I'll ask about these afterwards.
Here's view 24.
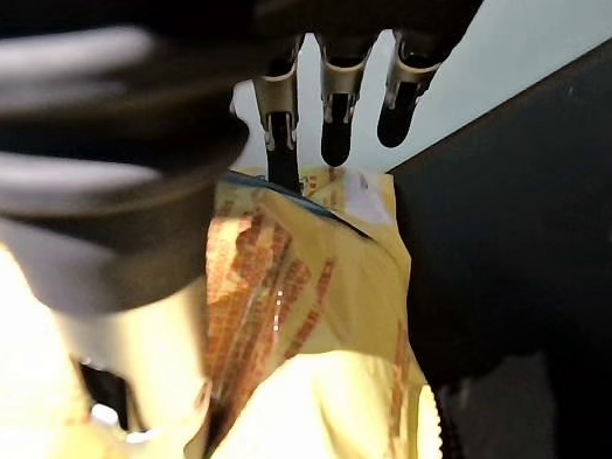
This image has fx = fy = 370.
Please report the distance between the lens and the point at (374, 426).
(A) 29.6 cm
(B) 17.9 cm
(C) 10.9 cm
(C)
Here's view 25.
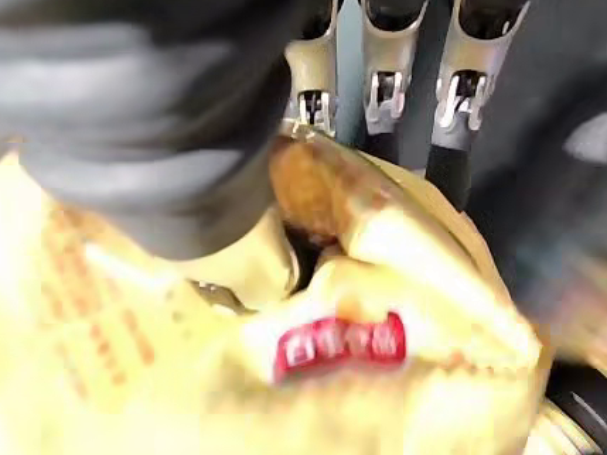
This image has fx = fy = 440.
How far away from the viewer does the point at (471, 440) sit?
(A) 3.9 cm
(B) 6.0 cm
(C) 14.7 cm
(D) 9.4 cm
(D)
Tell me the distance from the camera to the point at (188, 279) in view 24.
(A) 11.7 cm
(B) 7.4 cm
(B)
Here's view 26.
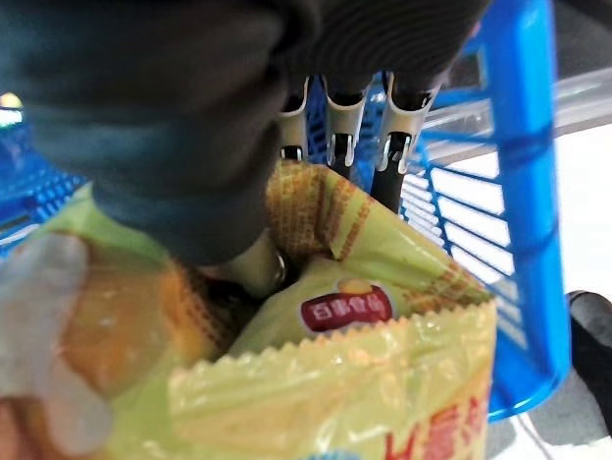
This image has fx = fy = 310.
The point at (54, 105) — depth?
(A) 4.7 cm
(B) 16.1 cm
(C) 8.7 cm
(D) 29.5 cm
(A)
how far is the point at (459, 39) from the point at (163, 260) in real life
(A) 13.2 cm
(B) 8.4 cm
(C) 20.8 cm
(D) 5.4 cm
(B)
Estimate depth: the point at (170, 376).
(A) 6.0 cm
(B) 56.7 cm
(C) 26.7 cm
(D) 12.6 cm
(A)
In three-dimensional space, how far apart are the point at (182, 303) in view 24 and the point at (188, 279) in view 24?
0.6 cm
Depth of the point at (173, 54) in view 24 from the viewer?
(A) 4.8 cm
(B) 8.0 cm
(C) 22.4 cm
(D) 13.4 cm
(A)
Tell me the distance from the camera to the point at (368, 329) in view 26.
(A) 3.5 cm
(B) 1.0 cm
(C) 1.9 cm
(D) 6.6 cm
(D)
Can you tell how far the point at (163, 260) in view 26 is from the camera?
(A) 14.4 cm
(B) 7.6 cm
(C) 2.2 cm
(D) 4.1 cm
(B)
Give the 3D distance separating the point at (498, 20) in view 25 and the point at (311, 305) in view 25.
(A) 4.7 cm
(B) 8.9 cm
(B)
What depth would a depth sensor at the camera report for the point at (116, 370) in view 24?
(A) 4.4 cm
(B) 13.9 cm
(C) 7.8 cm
(C)
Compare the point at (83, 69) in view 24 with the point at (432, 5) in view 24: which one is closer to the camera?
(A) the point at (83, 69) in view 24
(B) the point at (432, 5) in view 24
(A)
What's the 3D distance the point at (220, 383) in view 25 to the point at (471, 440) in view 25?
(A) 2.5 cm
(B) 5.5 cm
(B)
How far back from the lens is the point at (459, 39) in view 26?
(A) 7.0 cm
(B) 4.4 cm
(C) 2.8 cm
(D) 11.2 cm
(A)
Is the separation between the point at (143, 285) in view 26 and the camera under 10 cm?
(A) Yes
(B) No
(A)
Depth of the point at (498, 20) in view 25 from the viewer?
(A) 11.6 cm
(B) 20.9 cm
(A)
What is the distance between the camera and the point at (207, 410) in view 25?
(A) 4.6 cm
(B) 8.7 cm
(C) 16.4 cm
(B)
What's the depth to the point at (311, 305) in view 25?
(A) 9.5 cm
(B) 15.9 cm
(A)
